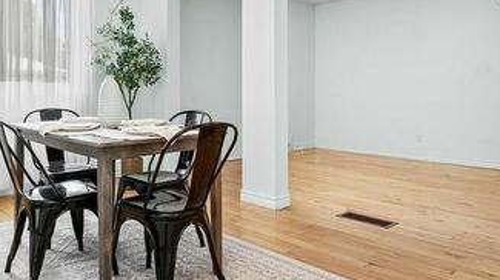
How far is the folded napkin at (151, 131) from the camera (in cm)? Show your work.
Endpoints: (120, 128), (183, 128)
Real span: about 35.8 cm
Apparent span = 183 - 120 = 63 px
Focal length: about 430 px
Depth = focal length * real span / apparent span = 430 * 35.8 / 63 = 244.3 cm
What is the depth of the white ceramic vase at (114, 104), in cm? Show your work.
Endpoints: (105, 76), (116, 126)
Real span: about 31.2 cm
Apparent span = sqrt((116 - 105)^2 + (126 - 76)^2) = 51 px
Depth = focal length * real span / apparent span = 430 * 31.2 / 51 = 263.1 cm
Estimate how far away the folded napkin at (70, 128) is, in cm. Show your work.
Endpoints: (40, 129), (100, 124)
Real span: about 33.7 cm
Apparent span = sqrt((100 - 40)^2 + (129 - 124)^2) = 60 px
Depth = focal length * real span / apparent span = 430 * 33.7 / 60 = 241.5 cm
